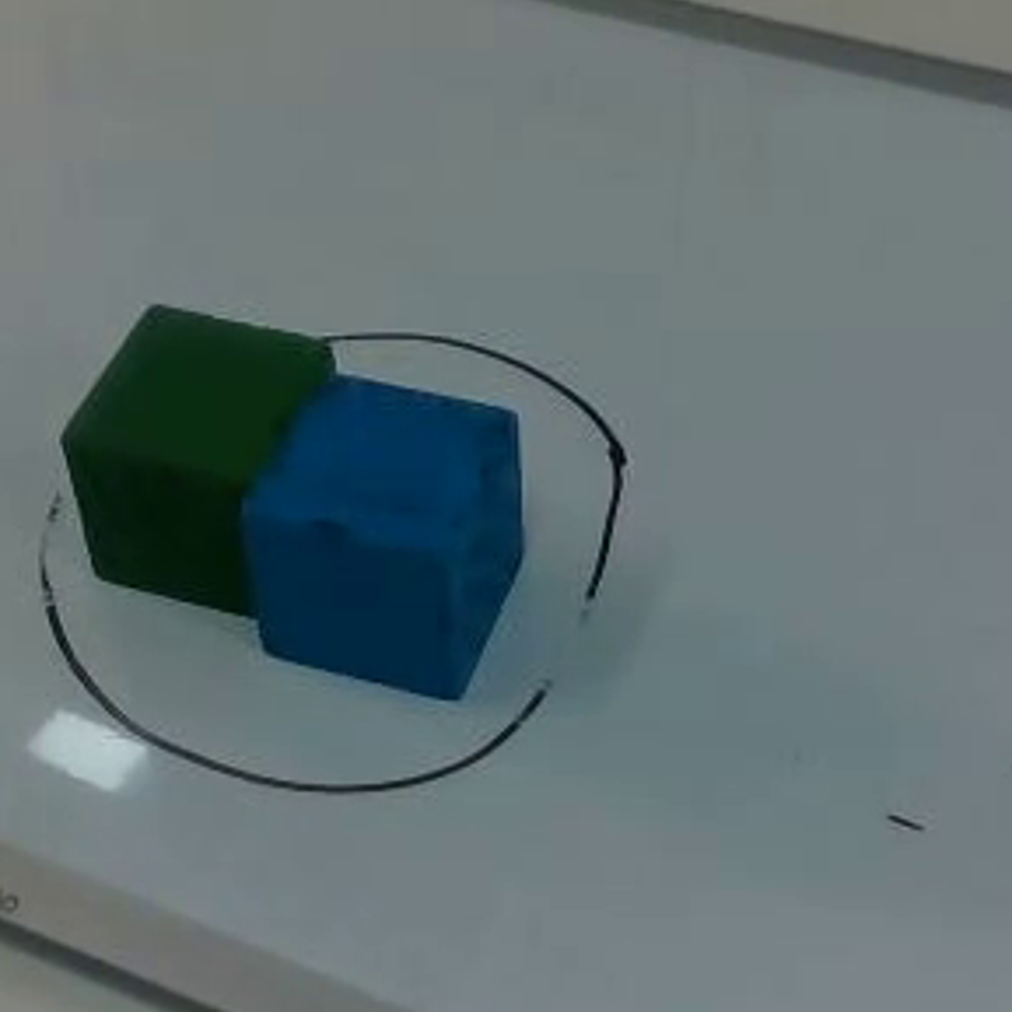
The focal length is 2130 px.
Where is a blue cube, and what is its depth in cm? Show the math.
Position in the image: (386, 509)
Endpoints: (347, 675), (418, 393)
Apparent span = sqrt((418 - 347)^2 + (675 - 393)^2) = 291 px
True span: about 6.7 cm
Depth = focal length * true span / apparent span = 2130 * 6.7 / 291 = 49.0 cm
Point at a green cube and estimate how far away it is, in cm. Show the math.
Position in the image: (201, 393)
Endpoints: (135, 585), (226, 320)
Apparent span = sqrt((226 - 135)^2 + (585 - 320)^2) = 280 px
True span: about 6.7 cm
Depth = focal length * true span / apparent span = 2130 * 6.7 / 280 = 51.0 cm
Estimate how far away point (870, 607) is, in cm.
51.1
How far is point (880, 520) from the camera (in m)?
0.530
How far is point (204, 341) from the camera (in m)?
0.508
